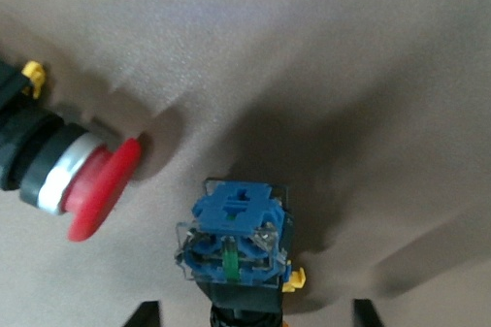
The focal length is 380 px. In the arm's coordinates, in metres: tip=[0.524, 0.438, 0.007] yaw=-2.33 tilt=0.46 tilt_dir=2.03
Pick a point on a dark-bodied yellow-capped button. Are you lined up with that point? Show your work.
Dark-bodied yellow-capped button: at (245, 279)
Where the gripper would land: (257, 310)
Error right in the image ≈ 0.003 m
Error up in the image ≈ 0.042 m
Image right, in the arm's axes = (cos(yaw), sin(yaw)) = (cos(-2.33), sin(-2.33)) = (-0.688, -0.725)
Image up, in the arm's axes = (-sin(yaw), cos(yaw)) = (0.725, -0.688)
Move = error right · image right + error up · image up = 0.003 · (-0.688, -0.725) + 0.042 · (0.725, -0.688) = (0.028, -0.031) m
Goal = tip + move = (0.524, 0.438) + (0.028, -0.031) = (0.552, 0.407) m
Distance to move = √(0.028² + (-0.031)²) = 0.042 m
Lined up (within 0.02 m)? 0.042 ≥ 0.02, so no
